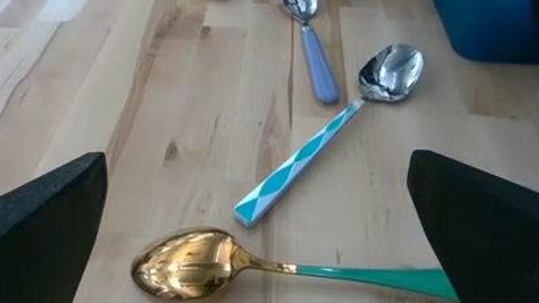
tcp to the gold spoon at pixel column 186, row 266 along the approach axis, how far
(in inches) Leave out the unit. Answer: 4
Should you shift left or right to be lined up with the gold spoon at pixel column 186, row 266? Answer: left
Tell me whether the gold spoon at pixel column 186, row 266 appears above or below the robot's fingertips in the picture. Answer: below
